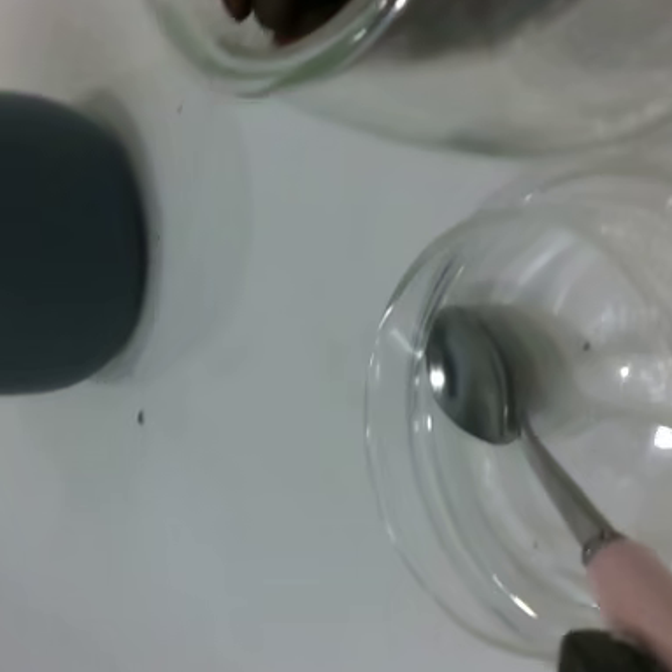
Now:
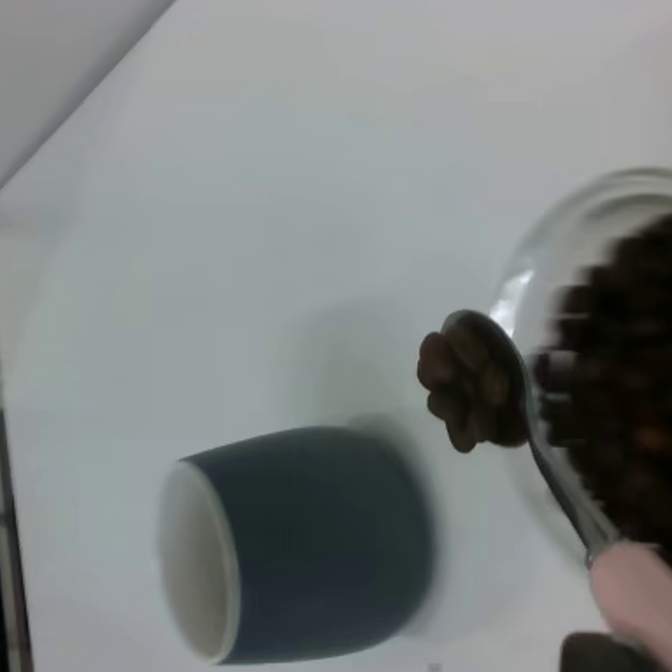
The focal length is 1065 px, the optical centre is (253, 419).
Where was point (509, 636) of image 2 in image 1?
[219, 358]
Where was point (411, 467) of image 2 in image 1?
[128, 155]
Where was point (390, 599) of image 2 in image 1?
[81, 313]
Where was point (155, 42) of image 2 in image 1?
out of view
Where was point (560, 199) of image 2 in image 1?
out of view
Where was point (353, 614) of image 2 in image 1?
[27, 326]
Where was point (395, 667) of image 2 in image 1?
[103, 422]
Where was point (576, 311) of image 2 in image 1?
out of view
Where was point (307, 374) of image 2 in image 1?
[29, 58]
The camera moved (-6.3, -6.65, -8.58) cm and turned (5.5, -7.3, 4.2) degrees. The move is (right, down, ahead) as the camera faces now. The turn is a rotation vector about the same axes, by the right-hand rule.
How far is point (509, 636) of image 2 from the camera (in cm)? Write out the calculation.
Same point in image 1: (219, 358)
Lens distortion: small
Corrected for the turn = (219, 358) rotated by (-5.5, 7.3, -4.2) degrees = (354, 458)
Shift in y = 458 − 636 = -178 px
Pixels from centre = 458 − 419 = 39 px
Depth = (focal length × move down − pixels from centre × move ahead) / shift = (1065 × (-6.65) − 39 × (-8.58)) / (-178) = (-7082.25 − (-334.62)) / (-178) = -6747.63 / (-178) = 37.9 cm
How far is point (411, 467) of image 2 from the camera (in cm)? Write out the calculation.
Same point in image 1: (128, 155)
Lens distortion: small
Corrected for the turn = (128, 155) rotated by (-5.5, 7.3, -4.2) degrees = (251, 268)
Shift in y = 268 − 467 = -199 px
Pixels from centre = 268 − 419 = -151 px
Depth = (focal length × move down − pixels from centre × move ahead) / shift = (1065 × (-6.65) − (-151) × (-8.58)) / (-199) = (-7082.25 − 1295.58) / (-199) = -8377.83 / (-199) = 42.1 cm
